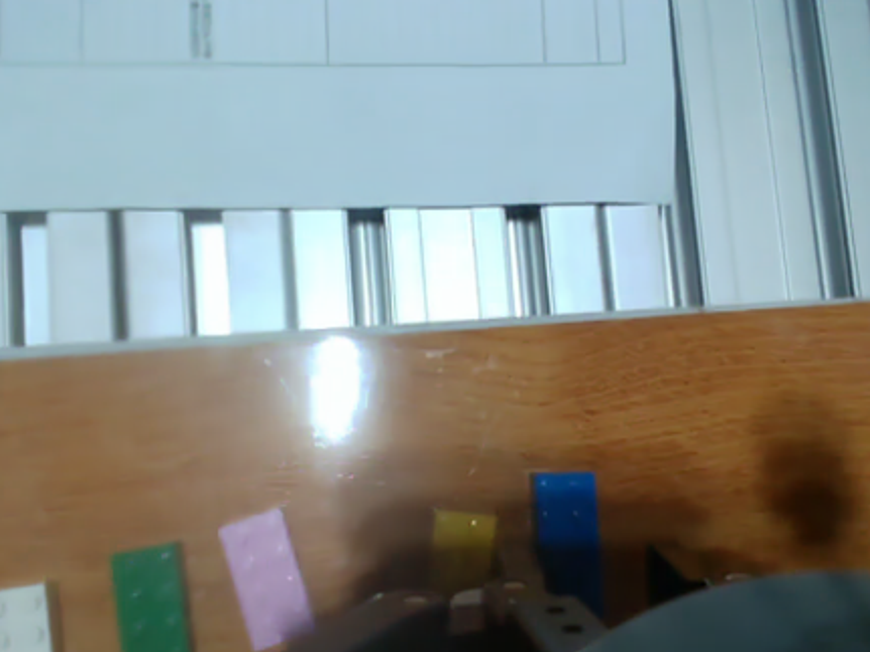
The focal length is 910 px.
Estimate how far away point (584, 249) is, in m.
0.262
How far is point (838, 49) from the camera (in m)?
0.276
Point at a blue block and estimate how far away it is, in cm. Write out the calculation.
Location: (570, 554)
Endpoints: (537, 548), (599, 543)
Size in the image = sqrt((599 - 537)^2 + (548 - 543)^2) = 62 px
Actual size ≈ 1.6 cm
Distance from the camera = focal length * actual size / size in the image = 910 * 1.6 / 62 = 23.5 cm
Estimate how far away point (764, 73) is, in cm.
27.3
